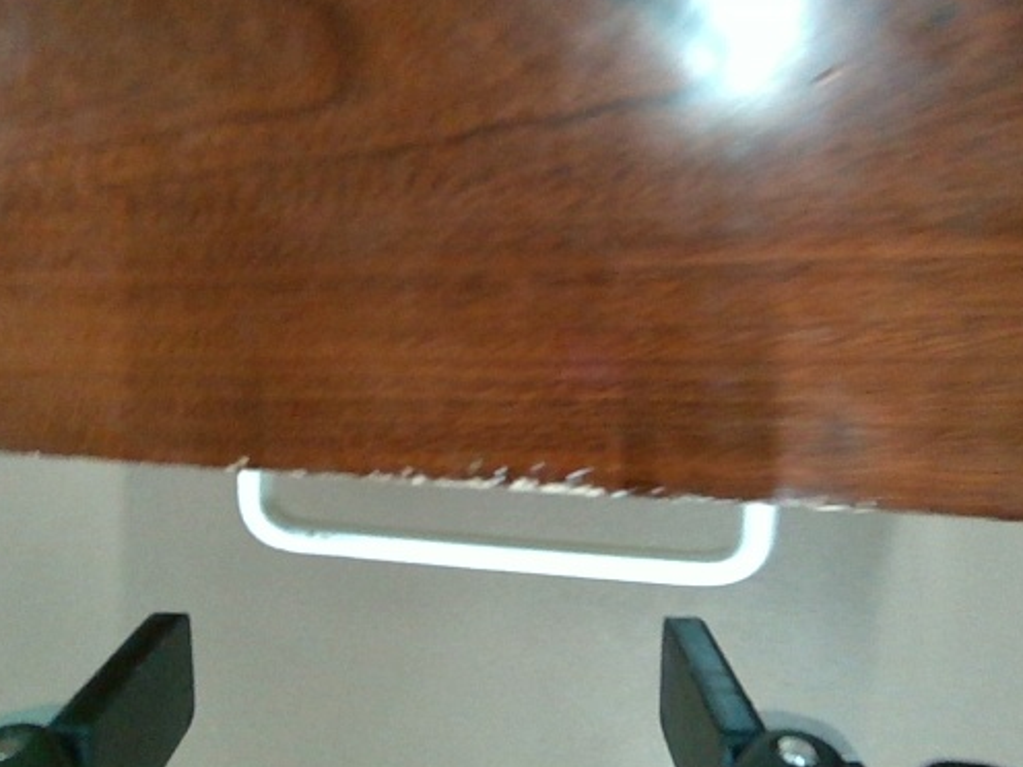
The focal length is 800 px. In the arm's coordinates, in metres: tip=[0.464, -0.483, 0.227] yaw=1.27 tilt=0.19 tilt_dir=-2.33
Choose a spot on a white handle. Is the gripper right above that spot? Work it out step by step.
White handle: at (665, 570)
Where the gripper would land: (489, 558)
Offset right in the picture ≈ 0.053 m
Offset up in the picture ≈ -0.002 m
Picture right, in the arm's axes = (cos(yaw), sin(yaw)) = (cos(1.27), sin(1.27)) = (0.296, 0.955)
Picture up, in the arm's axes = (-sin(yaw), cos(yaw)) = (-0.955, 0.296)
Move = offset right × picture right + offset up × picture up = 0.053 × (0.296, 0.955) + (-0.002) × (-0.955, 0.296) = (0.018, 0.050) m
New position = tip + move = (0.464, -0.483) + (0.018, 0.050) = (0.482, -0.433) m
Distance to move = √(0.018² + 0.050²) = 0.053 m
Lined up (within 0.02 m)? 0.053 ≥ 0.02, so no
